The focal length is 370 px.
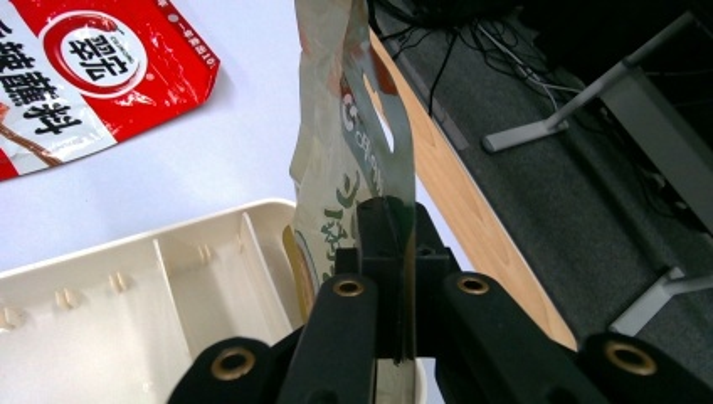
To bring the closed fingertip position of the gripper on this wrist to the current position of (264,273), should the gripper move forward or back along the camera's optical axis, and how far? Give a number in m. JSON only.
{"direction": "forward", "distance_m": 0.123}

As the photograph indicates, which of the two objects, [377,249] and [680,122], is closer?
[377,249]

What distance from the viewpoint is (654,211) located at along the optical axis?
5.265 feet

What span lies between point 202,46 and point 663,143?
5.039ft

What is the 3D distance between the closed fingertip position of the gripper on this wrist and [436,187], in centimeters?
25.9

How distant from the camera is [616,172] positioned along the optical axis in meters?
1.630

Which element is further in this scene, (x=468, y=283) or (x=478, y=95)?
(x=478, y=95)

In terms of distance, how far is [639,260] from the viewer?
4.714 ft

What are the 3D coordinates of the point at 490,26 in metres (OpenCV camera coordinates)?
(0.657, -0.862, 1.782)

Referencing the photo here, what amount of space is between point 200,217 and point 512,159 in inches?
56.11

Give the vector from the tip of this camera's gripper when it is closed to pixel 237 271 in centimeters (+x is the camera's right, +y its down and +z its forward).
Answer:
(-9.0, 4.1, 13.8)

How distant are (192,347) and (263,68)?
0.797 ft

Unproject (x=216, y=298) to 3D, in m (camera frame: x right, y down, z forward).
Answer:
(-0.092, 0.063, 0.239)

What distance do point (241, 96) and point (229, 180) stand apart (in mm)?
84

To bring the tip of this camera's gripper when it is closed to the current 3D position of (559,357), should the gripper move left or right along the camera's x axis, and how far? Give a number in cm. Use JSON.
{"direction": "right", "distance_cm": 2.0}

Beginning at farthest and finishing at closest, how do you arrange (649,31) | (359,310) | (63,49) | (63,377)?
(649,31), (63,49), (63,377), (359,310)

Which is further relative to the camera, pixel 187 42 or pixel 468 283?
pixel 187 42

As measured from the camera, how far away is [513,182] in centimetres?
138.5

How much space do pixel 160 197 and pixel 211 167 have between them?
4.2cm

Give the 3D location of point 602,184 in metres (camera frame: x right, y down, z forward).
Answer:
(1.060, -0.076, 1.559)

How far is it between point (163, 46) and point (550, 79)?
73.58 inches

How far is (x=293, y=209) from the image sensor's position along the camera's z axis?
0.228 metres

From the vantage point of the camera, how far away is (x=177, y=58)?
11.62 inches

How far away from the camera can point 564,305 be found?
48.21 inches

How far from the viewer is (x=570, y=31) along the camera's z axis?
1.671 metres

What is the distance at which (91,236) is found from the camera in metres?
0.232

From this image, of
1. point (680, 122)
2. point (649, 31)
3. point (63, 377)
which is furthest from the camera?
point (649, 31)
